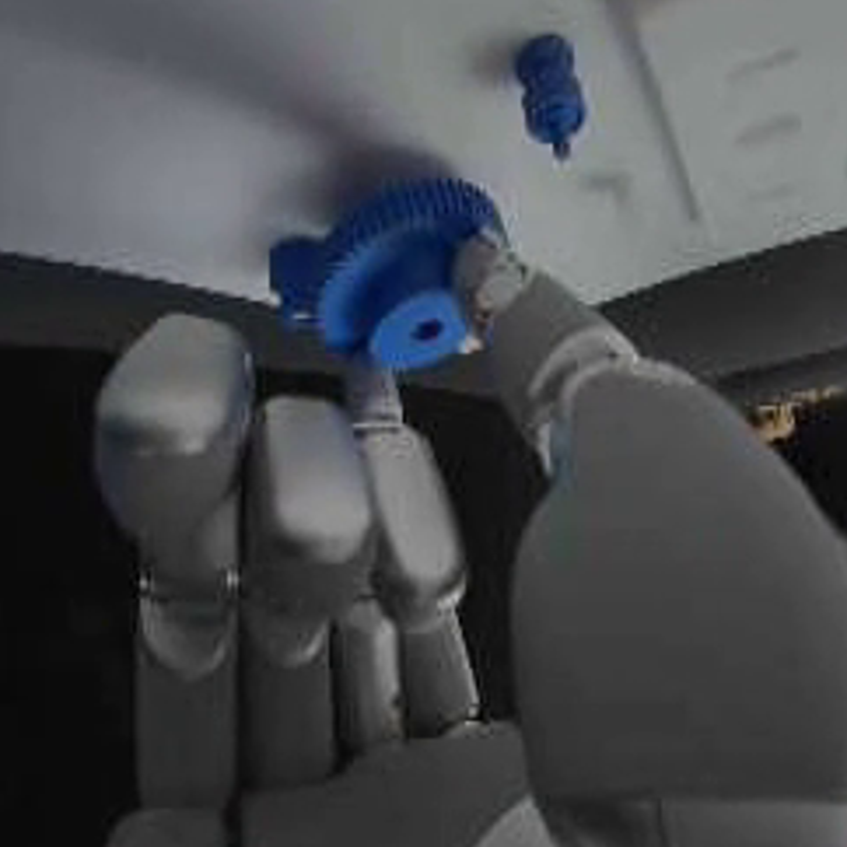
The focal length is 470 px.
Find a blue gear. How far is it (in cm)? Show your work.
Pixel: (379, 285)
Edges: (361, 205), (438, 358)
Size in the image = √((438 - 361)² + (358 - 205)²) = 171 px
True size ≈ 4.6 cm
Distance = focal length × true size / size in the image = 470 × 4.6 / 171 = 12.6 cm
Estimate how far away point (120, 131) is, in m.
0.079
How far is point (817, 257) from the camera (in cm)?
21.9
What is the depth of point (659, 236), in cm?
18.1
